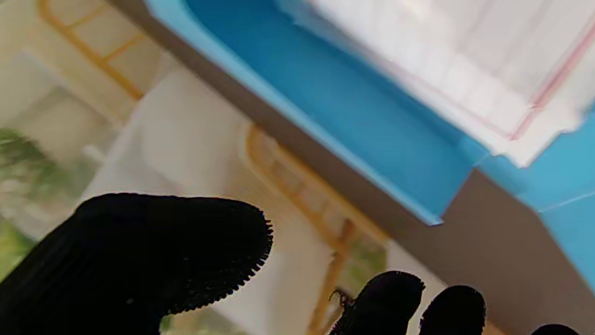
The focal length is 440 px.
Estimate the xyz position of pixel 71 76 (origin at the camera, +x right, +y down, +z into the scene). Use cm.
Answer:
(-25.0, -10.2, 54.4)

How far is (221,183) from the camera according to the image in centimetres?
54.6

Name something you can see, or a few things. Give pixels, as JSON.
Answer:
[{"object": "blue box wall", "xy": [349, 108]}]

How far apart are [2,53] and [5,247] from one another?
0.212m

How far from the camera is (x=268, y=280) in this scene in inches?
20.72

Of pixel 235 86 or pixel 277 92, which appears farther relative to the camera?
pixel 235 86

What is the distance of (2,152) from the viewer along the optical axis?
502 mm

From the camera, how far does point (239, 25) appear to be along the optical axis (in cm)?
26.8

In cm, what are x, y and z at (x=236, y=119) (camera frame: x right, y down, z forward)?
(-7.3, -6.0, 57.9)

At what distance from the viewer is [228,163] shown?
557mm

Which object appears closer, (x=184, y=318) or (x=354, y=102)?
(x=354, y=102)

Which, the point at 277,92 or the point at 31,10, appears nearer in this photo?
the point at 277,92

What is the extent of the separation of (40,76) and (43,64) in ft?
0.046

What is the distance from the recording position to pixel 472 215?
1.153 ft

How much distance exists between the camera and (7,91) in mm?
523

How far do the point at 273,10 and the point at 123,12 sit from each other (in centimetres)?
37.0

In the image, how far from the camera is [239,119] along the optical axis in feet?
1.905

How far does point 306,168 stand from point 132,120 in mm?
210
